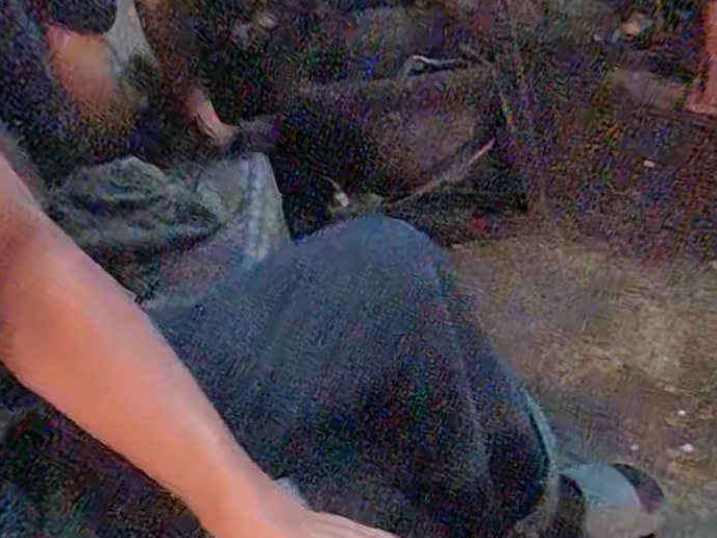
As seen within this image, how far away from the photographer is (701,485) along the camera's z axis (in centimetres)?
79.3

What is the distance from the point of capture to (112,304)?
0.363 meters

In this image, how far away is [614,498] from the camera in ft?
2.550

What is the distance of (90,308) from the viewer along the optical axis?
1.154ft

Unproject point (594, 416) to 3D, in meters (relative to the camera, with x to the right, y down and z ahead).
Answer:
(0.369, 0.231, 0.918)

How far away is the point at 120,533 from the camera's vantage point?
13.01 inches

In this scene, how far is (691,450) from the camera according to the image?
84.2 cm

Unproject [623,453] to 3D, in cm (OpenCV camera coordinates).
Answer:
(38.1, 26.4, 83.7)

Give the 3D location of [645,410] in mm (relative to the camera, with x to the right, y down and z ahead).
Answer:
(447, 221, 913)

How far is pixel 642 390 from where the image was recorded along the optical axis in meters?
0.939

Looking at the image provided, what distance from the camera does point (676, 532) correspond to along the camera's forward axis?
2.455 feet

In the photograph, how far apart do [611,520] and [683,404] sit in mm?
260

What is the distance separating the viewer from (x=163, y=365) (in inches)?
13.96

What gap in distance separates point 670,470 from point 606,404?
14.4 cm
